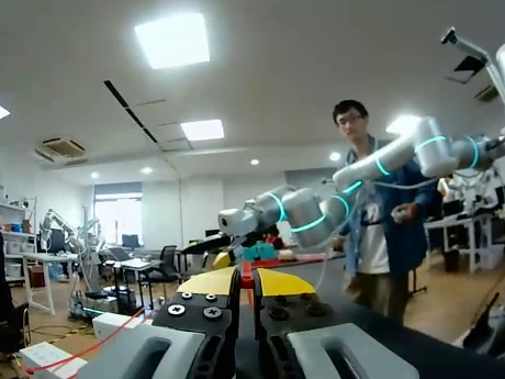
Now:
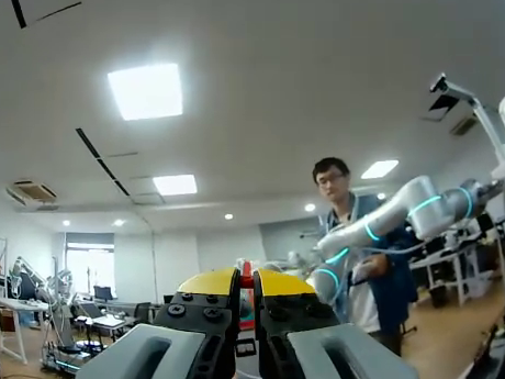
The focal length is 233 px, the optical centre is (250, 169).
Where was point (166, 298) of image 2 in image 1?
[189, 244]
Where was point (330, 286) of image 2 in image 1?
[341, 211]
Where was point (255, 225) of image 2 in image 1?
[281, 172]
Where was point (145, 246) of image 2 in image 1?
[172, 193]
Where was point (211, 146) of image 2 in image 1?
[238, 91]
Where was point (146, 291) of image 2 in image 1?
[172, 236]
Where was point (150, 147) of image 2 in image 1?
[178, 94]
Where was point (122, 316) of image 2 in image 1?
[149, 259]
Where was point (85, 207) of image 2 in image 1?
[113, 157]
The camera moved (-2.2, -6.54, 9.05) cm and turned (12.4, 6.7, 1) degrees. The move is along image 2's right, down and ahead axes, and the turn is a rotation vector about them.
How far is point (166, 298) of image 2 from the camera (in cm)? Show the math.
In image 1: (189, 244)
Lens distortion: too large to triangulate
Estimated depth ≈ 390.5 cm
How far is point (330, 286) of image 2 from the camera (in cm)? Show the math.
In image 1: (341, 211)
Lens distortion: too large to triangulate
Estimated depth ≈ 61.8 cm
